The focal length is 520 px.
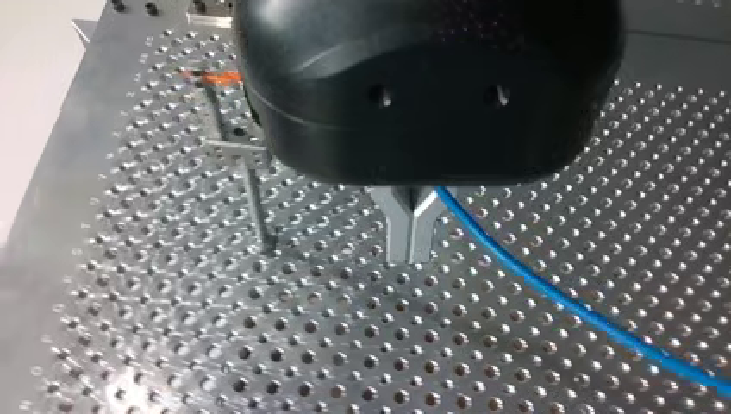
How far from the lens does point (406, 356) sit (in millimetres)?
344

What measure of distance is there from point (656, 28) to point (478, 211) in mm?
289

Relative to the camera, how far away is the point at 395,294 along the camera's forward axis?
1.193 ft

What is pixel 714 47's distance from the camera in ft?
1.670

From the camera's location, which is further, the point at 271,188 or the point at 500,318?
the point at 271,188

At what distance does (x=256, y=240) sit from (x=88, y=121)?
0.550 feet

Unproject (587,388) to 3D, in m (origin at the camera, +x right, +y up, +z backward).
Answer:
(0.141, -0.108, -0.343)

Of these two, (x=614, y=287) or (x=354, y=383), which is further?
(x=614, y=287)

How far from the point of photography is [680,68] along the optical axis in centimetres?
49.1

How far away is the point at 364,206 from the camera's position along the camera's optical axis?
394 millimetres

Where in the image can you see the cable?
(562, 297)

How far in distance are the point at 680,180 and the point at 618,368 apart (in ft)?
0.587

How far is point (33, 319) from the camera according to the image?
334 mm

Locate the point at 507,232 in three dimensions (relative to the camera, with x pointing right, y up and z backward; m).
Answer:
(0.102, -0.007, -0.393)

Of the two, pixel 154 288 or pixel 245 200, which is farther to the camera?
pixel 245 200

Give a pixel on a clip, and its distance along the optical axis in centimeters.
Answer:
(256, 206), 32.5 centimeters

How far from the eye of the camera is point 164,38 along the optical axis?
45.3cm

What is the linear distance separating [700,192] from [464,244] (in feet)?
0.684

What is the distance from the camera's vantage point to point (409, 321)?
35.5 cm
